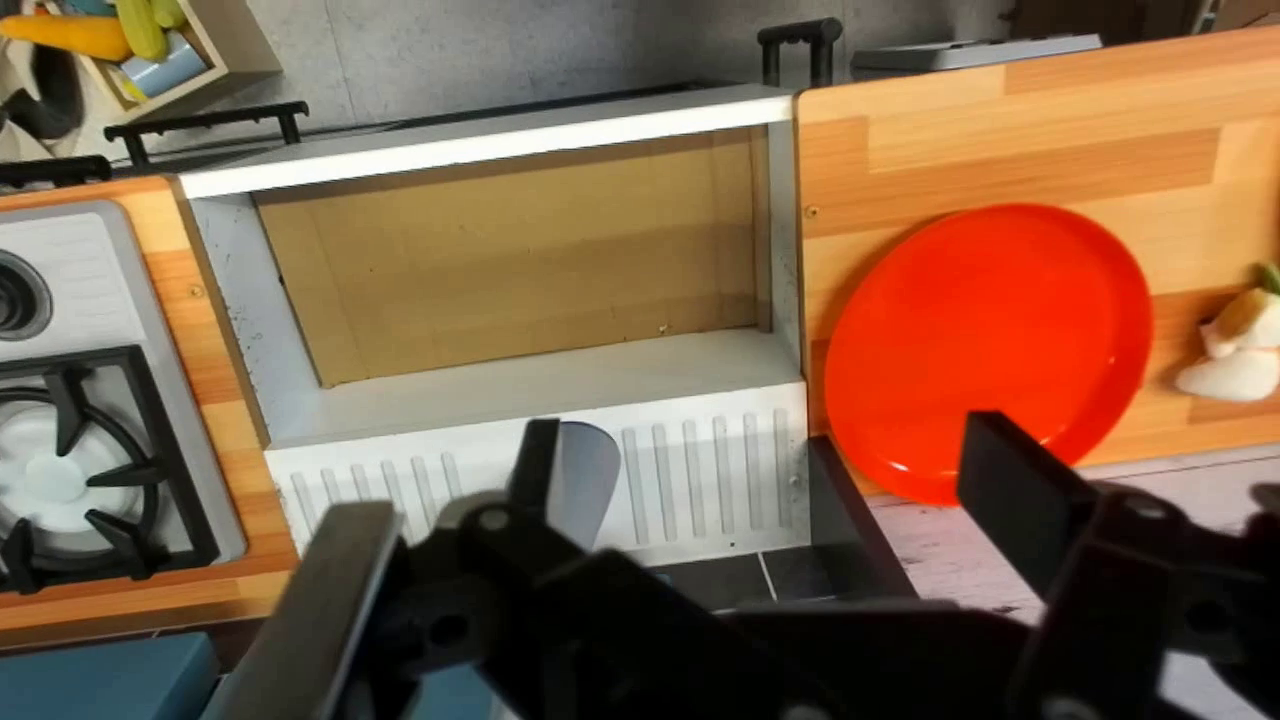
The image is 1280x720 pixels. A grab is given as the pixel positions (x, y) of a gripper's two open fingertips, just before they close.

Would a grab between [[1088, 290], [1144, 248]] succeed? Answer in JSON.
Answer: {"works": true}

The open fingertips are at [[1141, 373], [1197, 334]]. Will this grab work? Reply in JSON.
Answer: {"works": false, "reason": "misses"}

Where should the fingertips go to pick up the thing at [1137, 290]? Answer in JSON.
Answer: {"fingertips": [[1097, 312], [1153, 291]]}

